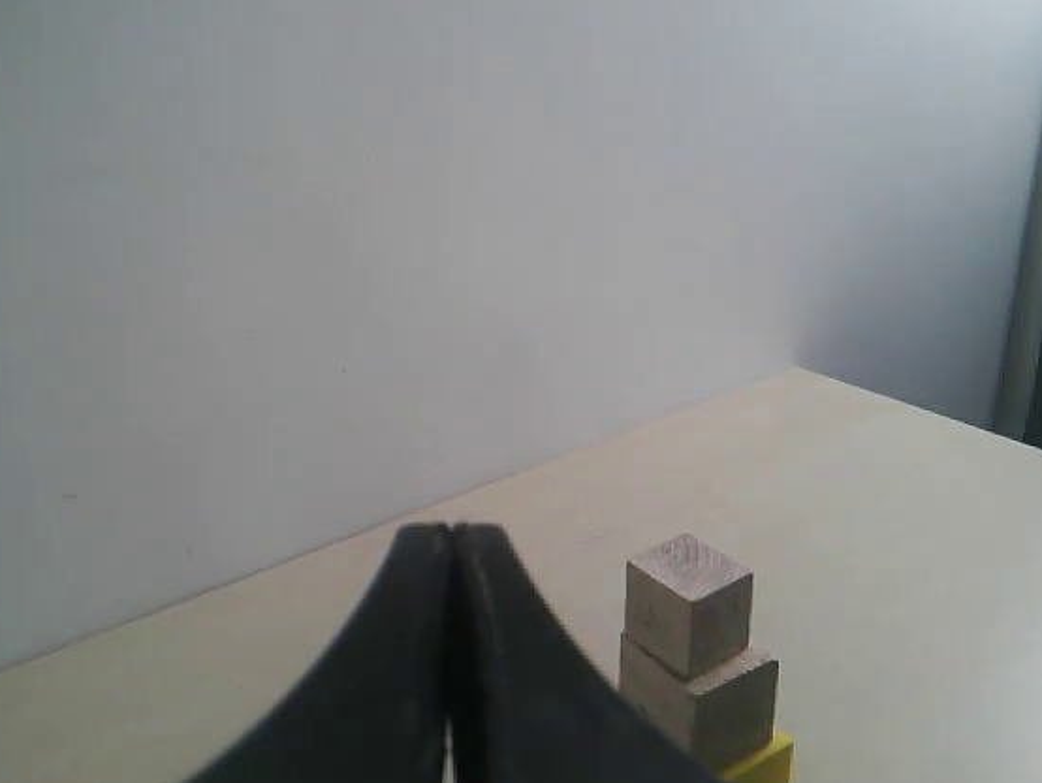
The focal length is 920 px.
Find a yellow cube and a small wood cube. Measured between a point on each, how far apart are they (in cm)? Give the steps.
Yellow cube: pixel (760, 774), depth: about 42.4 cm
Small wood cube: pixel (689, 599), depth: about 38.6 cm
Gap in the image plane: about 9.8 cm
Depth gap = 42.4 - 38.6 = 3.8 cm
Total distance = sqrt(gap in the image plane^2 + depth gap^2) = sqrt(9.8^2 + 3.8^2) = 10.5 cm
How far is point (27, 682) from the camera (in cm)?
69.8
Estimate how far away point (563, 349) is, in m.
0.948
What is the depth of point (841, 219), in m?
1.153
